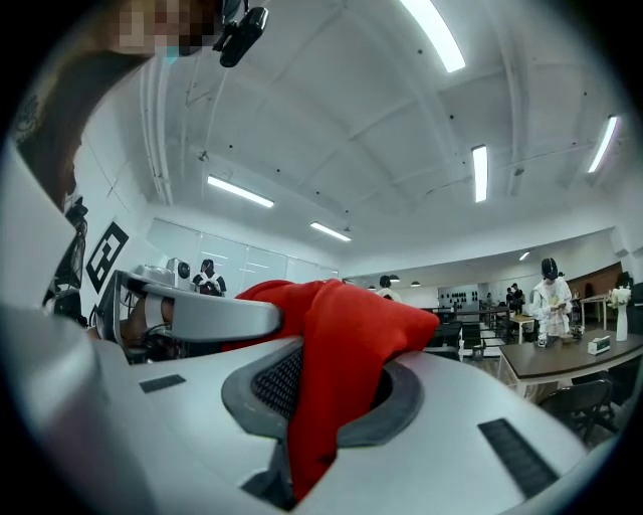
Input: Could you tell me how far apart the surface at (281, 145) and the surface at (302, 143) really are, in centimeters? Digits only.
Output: 40.4
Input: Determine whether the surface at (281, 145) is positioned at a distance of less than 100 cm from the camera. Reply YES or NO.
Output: NO.
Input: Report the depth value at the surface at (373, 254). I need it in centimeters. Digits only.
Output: 487.6
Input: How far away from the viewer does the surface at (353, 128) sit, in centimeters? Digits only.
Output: 202.5
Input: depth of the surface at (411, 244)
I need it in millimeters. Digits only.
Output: 3956
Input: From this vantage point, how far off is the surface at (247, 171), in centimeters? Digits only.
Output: 285.6
